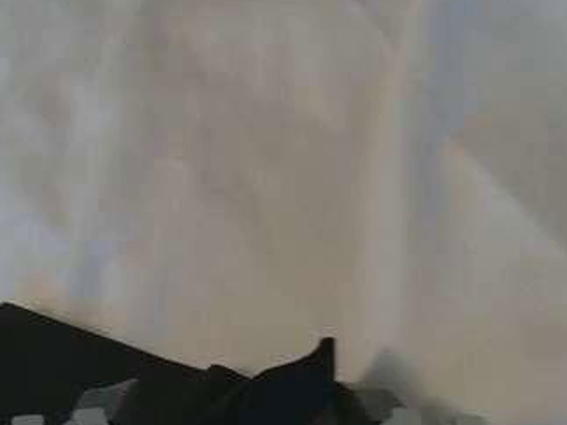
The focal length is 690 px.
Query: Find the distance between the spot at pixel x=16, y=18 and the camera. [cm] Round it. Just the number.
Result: 52
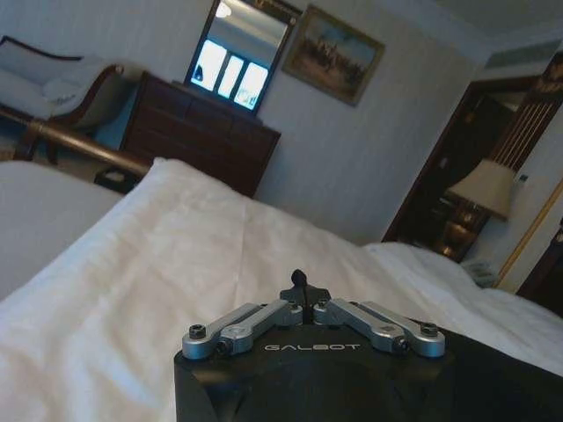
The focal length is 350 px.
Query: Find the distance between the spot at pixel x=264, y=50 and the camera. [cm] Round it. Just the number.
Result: 306
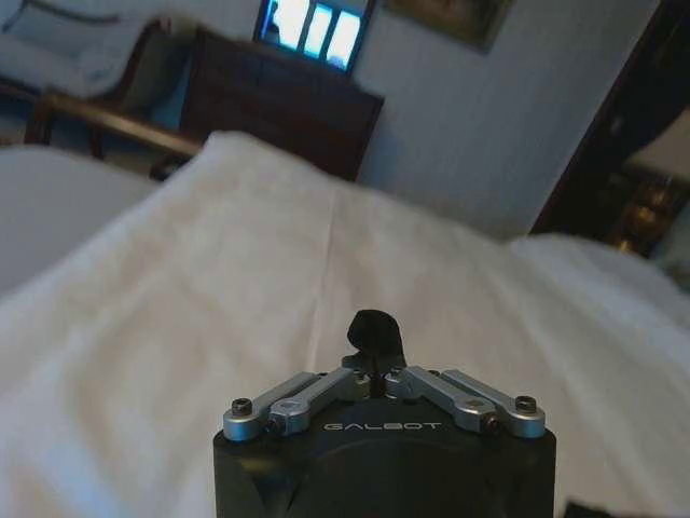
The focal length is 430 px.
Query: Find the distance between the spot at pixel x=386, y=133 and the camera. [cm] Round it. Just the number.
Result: 311
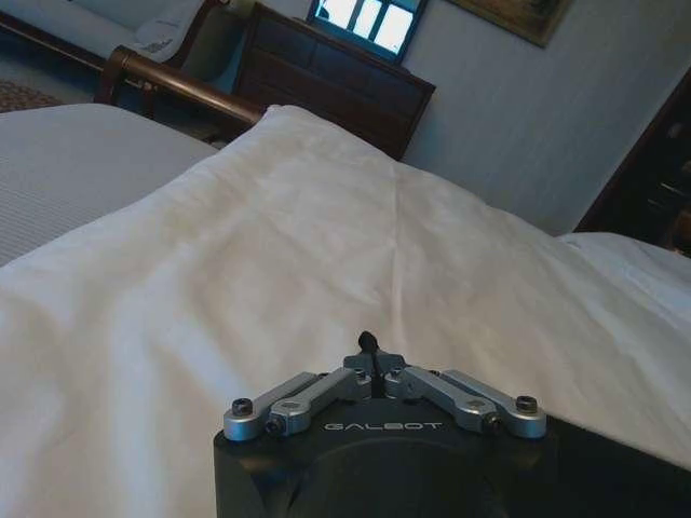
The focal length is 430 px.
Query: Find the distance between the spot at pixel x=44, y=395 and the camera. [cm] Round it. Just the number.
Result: 21
